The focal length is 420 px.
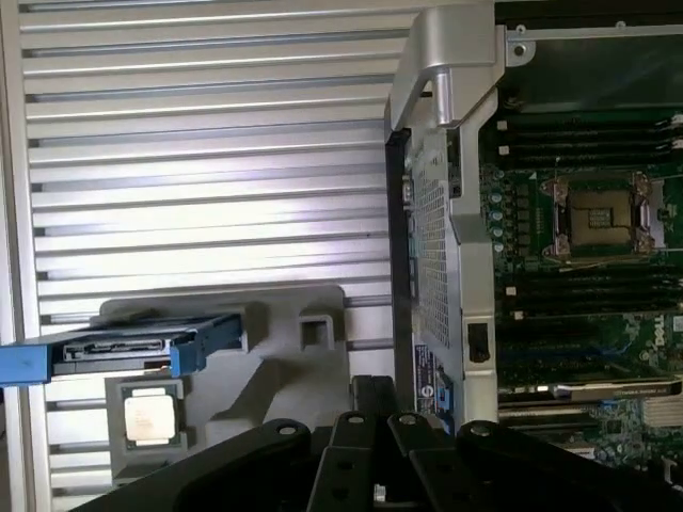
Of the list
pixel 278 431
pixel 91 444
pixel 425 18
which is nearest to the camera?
pixel 278 431

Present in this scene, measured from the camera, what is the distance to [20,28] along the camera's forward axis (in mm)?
375

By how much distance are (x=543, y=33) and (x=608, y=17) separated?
0.108 ft

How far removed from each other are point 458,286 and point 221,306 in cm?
23.1

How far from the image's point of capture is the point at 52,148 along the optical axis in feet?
1.230

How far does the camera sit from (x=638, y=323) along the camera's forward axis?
0.362m

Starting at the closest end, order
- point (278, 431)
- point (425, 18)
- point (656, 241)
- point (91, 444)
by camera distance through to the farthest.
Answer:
point (278, 431)
point (425, 18)
point (656, 241)
point (91, 444)

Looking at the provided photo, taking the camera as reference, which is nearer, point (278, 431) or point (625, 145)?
point (278, 431)

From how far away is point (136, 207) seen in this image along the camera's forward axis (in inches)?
14.74

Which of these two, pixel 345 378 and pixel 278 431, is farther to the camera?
pixel 345 378

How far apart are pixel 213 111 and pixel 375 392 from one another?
1.046 ft

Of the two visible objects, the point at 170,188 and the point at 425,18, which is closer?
the point at 425,18

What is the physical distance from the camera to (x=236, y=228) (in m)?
0.374

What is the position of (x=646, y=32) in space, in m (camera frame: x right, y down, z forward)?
(0.152, -0.114, 0.207)

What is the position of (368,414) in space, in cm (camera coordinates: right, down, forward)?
(0.8, 4.2, 11.3)

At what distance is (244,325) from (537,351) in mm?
248

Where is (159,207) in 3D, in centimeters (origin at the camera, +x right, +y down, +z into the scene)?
(-16.2, -4.8, 37.4)

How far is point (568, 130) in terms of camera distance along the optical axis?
35.5cm

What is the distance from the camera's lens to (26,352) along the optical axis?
0.217m

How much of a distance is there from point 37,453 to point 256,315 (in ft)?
0.781

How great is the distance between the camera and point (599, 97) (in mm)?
329

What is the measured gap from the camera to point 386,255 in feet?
1.233

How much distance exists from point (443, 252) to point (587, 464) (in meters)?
0.158
